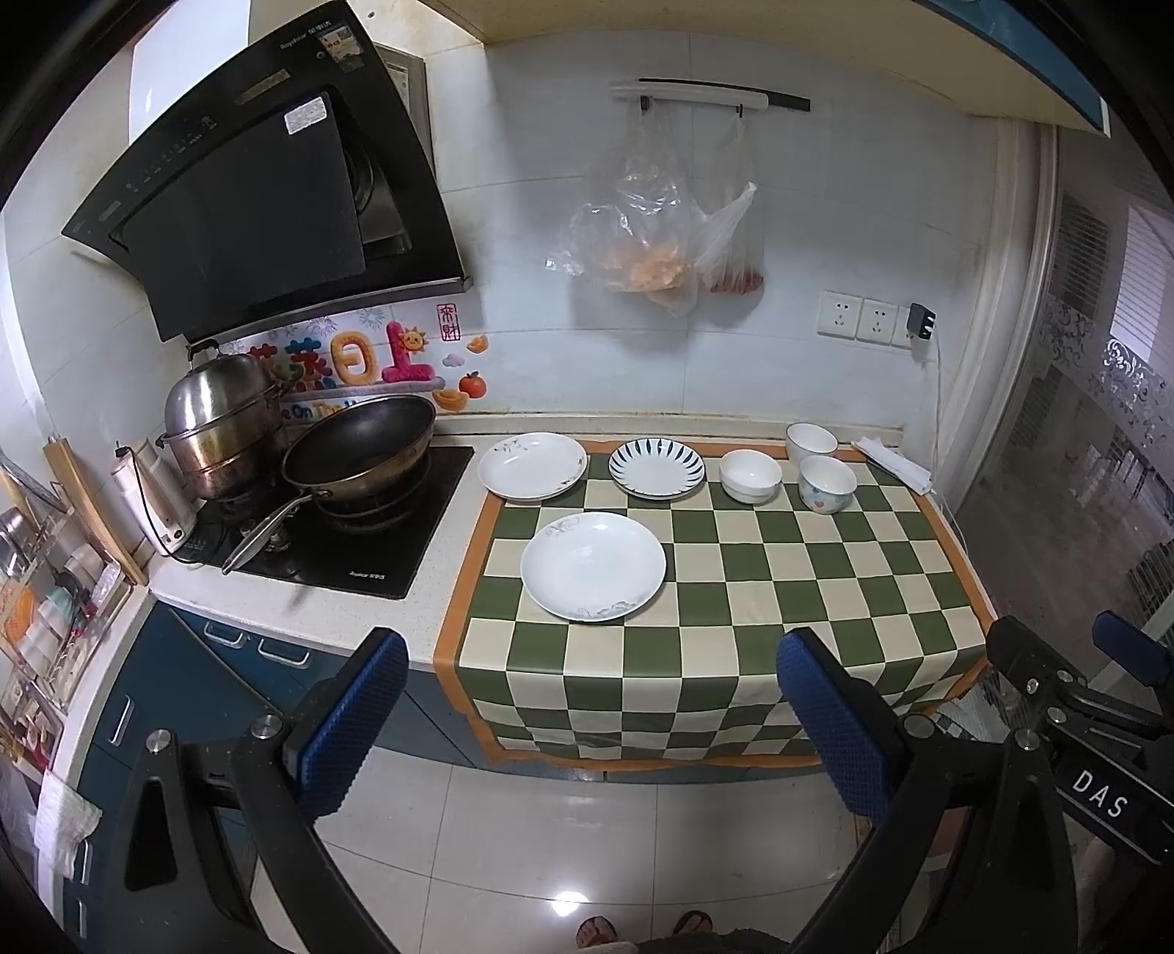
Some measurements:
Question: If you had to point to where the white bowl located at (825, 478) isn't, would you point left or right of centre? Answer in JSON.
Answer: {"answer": "left"}

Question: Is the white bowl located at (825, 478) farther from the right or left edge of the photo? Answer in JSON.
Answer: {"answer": "left"}

